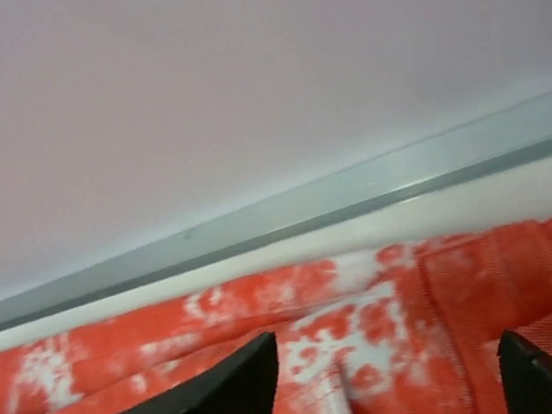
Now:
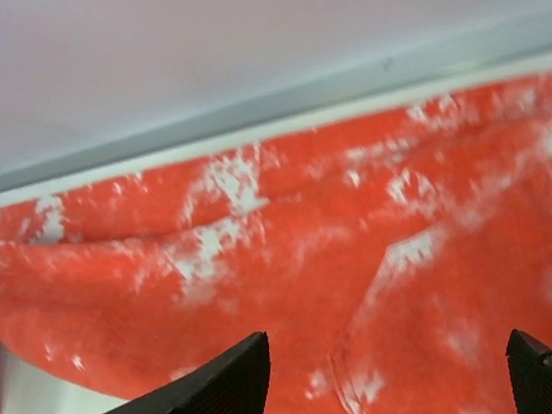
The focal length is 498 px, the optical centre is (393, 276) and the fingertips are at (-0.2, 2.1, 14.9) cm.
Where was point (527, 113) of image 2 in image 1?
[290, 308]
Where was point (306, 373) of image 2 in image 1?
out of view
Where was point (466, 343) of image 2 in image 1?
out of view
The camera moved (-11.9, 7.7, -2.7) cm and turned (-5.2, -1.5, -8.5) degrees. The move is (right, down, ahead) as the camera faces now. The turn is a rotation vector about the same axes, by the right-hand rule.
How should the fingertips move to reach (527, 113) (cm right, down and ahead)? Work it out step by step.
In image 1: (290, 308)
Lens distortion: small
With the camera's turn undone = (290, 308) rotated by (5.2, 1.5, 8.5) degrees = (303, 248)
Parallax in x = 303 − 527 = -224 px
Pixels from centre = 303 − 393 = -90 px
Depth = (focal length × move right − pixels from centre × move ahead) / parallax = (498 × (-11.9) − (-90) × (-2.7)) / (-224) = (-5926.2 − 243) / (-224) = -6169.2 / (-224) = 27.5 cm
Right of the camera = (x − centre x) × depth / focal length = (527 − 393) × 27.5 / 498 = 7.4 cm
Down from the camera = (y − centre y) × depth / focal length = (113 − 276) × 27.5 / 498 = -9.0 cm
Offset = (right, down, depth) − fingertips = (7.4, -9.0, 27.5) − (-0.2, 2.1, 14.9) = (7.6, -11.1, 12.6) cm
Would closing now pinch that exact spot? no
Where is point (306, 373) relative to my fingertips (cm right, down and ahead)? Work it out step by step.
In image 1: out of view, so can't triangulate
Estimated depth ≈ 28.3 cm
Right of the camera = (x − centre x) × depth / focal length = (306 − 393) × 28.3 / 498 = -4.9 cm
Down from the camera = (y − centre y) × depth / focal length = (373 − 276) × 28.3 / 498 = 5.5 cm
Offset = (right, down, depth) − fingertips = (-4.9, 5.5, 28.3) − (-0.2, 2.1, 14.9) = (-4.7, 3.4, 13.4) cm
Would closing now pinch that exact spot? no
